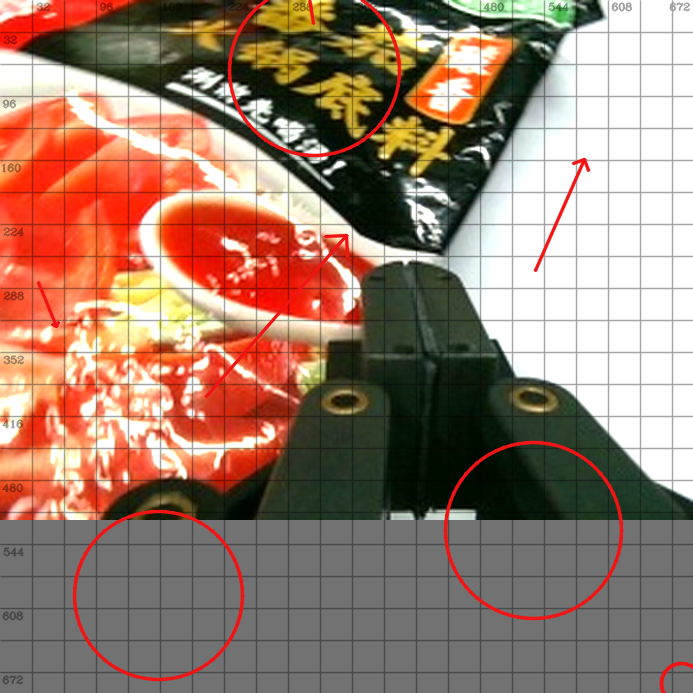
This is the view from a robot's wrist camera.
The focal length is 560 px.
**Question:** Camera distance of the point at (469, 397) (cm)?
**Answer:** 7.4 cm

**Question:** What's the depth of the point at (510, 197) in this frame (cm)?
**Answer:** 15.4 cm

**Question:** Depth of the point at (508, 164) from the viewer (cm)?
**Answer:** 16.0 cm

